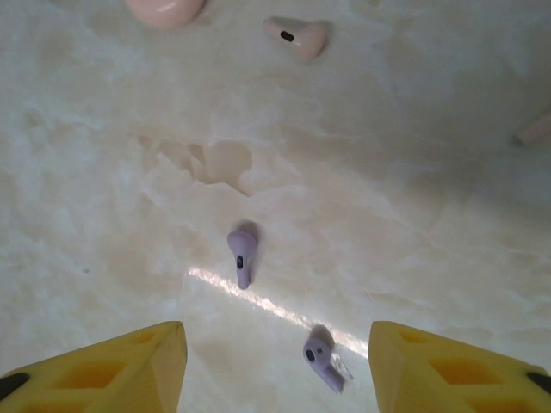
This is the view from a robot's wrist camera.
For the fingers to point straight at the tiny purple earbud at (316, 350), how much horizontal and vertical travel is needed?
right: 2.0 cm, down: 6.7 cm
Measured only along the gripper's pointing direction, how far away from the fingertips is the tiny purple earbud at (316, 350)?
5.5 cm
